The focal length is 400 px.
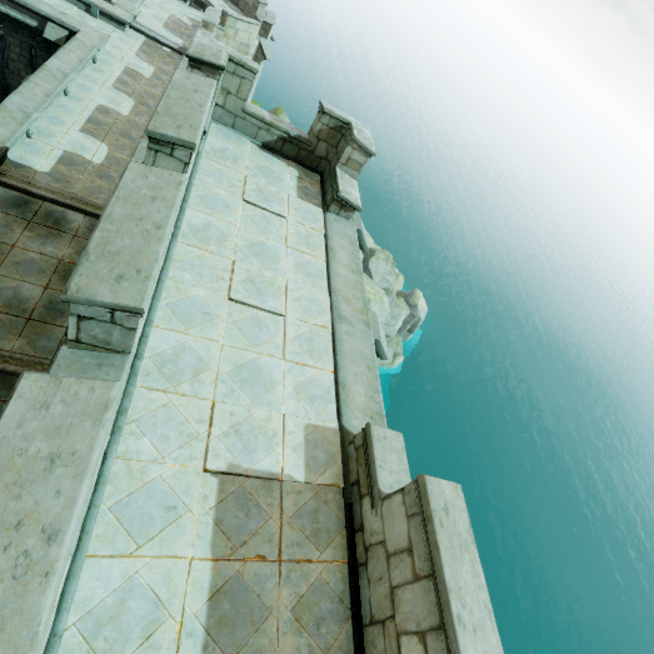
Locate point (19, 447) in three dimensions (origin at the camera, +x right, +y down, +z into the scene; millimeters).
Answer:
(-1971, 775, 2623)

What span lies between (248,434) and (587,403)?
3409 inches

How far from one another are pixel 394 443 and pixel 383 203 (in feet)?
237

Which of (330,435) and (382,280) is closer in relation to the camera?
(330,435)

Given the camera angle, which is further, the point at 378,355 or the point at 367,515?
the point at 378,355

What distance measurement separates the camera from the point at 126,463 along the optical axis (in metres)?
4.05

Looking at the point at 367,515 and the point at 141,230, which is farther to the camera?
the point at 367,515

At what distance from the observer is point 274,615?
384 cm

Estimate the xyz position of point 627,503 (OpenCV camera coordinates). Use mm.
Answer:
(43287, 25427, 55319)

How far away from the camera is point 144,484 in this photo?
4.00 meters

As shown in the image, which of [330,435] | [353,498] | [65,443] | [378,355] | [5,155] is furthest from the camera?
[5,155]

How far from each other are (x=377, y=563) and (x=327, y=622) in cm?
76

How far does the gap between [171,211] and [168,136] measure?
1633 mm

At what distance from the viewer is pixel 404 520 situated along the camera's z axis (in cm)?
397

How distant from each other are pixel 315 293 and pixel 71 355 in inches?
155

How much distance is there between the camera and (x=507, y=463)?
4933cm

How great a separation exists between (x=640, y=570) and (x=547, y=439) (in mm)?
18814

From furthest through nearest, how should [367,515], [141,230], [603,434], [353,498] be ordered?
[603,434] > [353,498] > [367,515] > [141,230]

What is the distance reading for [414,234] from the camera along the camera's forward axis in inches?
2899

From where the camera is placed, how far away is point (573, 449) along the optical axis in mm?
57815

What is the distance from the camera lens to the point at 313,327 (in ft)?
21.5

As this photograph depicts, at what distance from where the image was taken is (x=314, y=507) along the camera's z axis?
4695 mm

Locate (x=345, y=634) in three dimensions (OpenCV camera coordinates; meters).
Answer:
(0.20, 3.18, 4.03)
